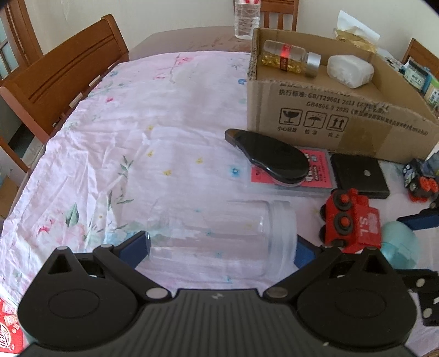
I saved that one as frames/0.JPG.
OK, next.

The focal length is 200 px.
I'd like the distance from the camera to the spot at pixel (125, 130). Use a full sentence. The z-distance from the camera to the spot at pixel (125, 130) is 236 mm.
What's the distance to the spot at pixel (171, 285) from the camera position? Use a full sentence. From the lens, the spot at pixel (171, 285) is about 140 mm away.
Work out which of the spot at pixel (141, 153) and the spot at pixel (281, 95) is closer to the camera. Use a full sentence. Of the spot at pixel (141, 153) and the spot at pixel (281, 95), the shallower in depth is the spot at pixel (281, 95).
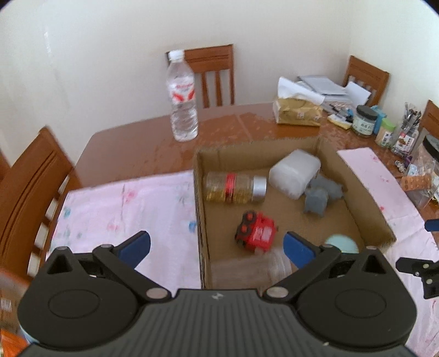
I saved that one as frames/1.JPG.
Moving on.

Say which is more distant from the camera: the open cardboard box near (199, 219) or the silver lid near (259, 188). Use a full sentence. Between the silver lid near (259, 188) and the open cardboard box near (199, 219), the one that lies farther from the camera is the silver lid.
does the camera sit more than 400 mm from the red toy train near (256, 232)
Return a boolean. false
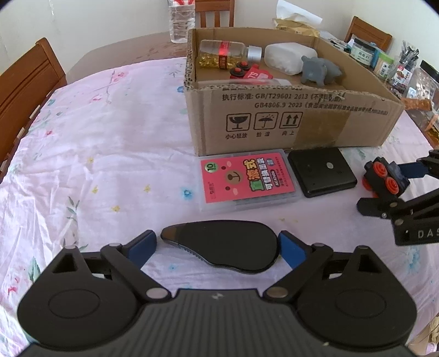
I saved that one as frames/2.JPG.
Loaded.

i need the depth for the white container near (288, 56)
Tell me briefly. The depth of the white container near (288, 56) is 262 mm.
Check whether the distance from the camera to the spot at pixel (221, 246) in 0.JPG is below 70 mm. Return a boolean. false
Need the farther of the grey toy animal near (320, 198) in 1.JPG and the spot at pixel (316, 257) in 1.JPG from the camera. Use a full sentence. For the grey toy animal near (320, 198) in 1.JPG versus the spot at pixel (316, 257) in 1.JPG, the deeper object is the grey toy animal near (320, 198) in 1.JPG.
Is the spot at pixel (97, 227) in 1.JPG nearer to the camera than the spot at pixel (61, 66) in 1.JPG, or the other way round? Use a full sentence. Weighing the spot at pixel (61, 66) in 1.JPG against the spot at pixel (97, 227) in 1.JPG for camera distance, the nearer is the spot at pixel (97, 227) in 1.JPG.
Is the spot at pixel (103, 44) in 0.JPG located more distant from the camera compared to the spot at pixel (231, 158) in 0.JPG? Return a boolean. true
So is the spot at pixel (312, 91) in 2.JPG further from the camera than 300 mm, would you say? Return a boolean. false
